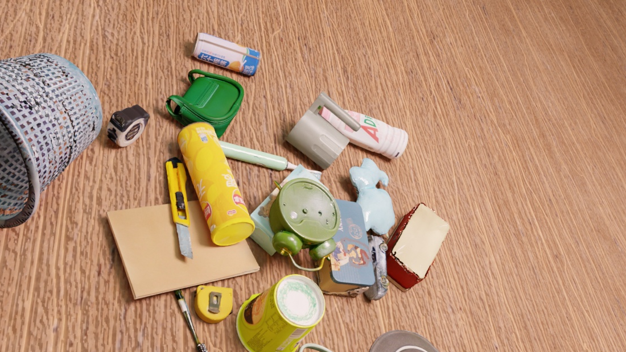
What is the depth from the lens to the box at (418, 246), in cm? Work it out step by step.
Edge pixels: (435, 212), (392, 283)
Actual size across the line of sight ≈ 16.0 cm
Size in the image = √((435 − 392)² + (283 − 212)²) = 83 px
Focal length ≈ 520 px
Depth = focal length × actual size / size in the image = 520 × 16.0 / 83 = 100.2 cm
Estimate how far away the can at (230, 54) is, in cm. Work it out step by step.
Edge pixels: (194, 44), (258, 65)
Actual size across the line of sight ≈ 13.8 cm
Size in the image = √((258 − 194)² + (65 − 44)²) = 67 px
Depth = focal length × actual size / size in the image = 520 × 13.8 / 67 = 107.1 cm
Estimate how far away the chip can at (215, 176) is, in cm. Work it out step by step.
Edge pixels: (193, 123), (236, 243)
Actual size across the line of sight ≈ 21.5 cm
Size in the image = √((236 − 193)² + (243 − 123)²) = 127 px
Depth = focal length × actual size / size in the image = 520 × 21.5 / 127 = 88.0 cm
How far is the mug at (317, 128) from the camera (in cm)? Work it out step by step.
Edge pixels: (342, 108), (304, 155)
Actual size across the line of sight ≈ 11.8 cm
Size in the image = √((342 − 304)² + (155 − 108)²) = 60 px
Depth = focal length × actual size / size in the image = 520 × 11.8 / 60 = 102.3 cm
